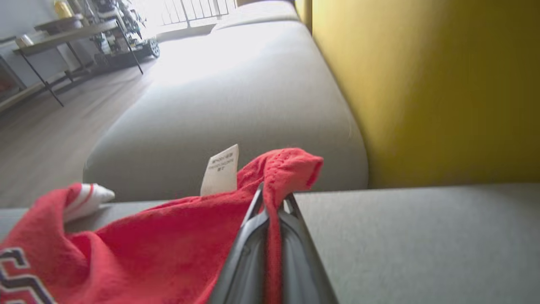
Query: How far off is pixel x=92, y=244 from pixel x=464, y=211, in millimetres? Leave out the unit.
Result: 409
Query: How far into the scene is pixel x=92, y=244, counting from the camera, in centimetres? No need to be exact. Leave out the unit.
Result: 22
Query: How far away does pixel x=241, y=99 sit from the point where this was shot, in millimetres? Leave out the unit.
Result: 497
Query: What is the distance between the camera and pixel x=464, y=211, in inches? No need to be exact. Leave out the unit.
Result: 9
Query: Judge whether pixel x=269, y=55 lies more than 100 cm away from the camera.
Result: no
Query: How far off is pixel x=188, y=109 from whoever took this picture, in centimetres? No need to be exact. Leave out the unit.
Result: 49
